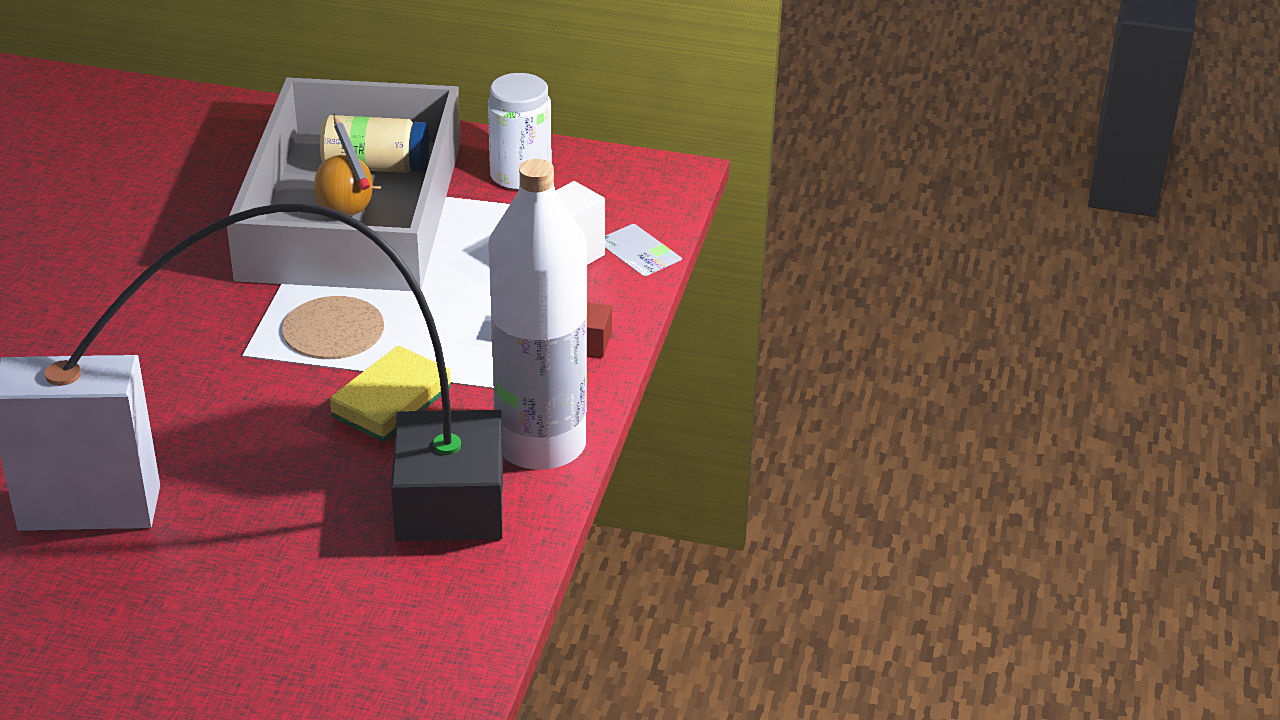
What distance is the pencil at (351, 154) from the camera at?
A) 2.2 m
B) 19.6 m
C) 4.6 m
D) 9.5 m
A
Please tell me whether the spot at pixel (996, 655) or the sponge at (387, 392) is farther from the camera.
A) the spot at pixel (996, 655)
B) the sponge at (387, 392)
A
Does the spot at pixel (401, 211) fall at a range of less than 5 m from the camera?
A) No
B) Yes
B
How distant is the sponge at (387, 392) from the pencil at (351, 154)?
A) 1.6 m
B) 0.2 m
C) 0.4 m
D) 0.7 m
C
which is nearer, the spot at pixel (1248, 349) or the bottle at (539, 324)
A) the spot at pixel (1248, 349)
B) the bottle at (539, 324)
B
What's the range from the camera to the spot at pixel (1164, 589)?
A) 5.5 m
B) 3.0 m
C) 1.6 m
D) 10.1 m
B
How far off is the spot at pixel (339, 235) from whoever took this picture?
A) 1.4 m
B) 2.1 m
B
